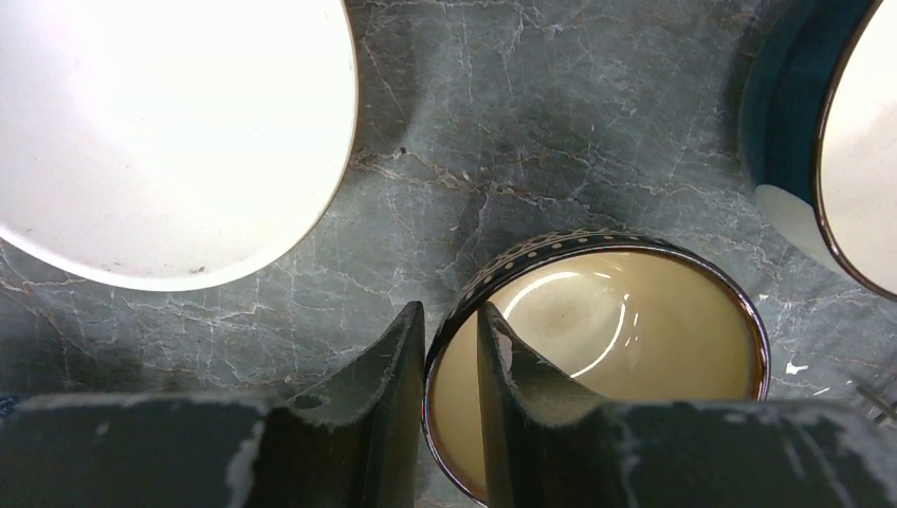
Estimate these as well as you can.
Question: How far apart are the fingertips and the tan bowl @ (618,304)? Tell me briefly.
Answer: Distance from the claw tips to the tan bowl @ (618,304) is estimated at 6.7 cm.

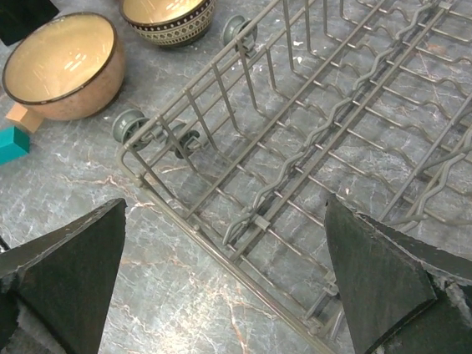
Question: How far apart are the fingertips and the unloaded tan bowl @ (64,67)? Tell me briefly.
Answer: Distance from the claw tips to the unloaded tan bowl @ (64,67) is estimated at 35.3 cm.

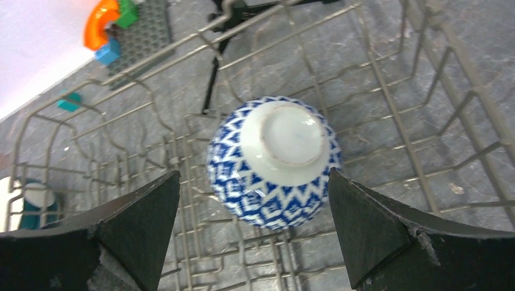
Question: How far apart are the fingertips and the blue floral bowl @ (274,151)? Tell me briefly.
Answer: Distance from the claw tips to the blue floral bowl @ (274,151) is estimated at 3.4 cm.

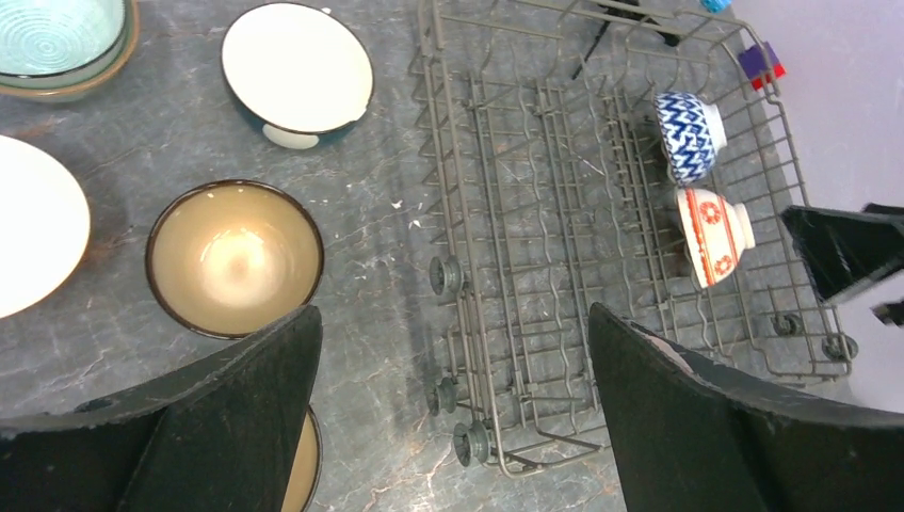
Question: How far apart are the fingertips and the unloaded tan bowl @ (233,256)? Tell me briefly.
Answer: Distance from the claw tips to the unloaded tan bowl @ (233,256) is estimated at 27.0 cm.

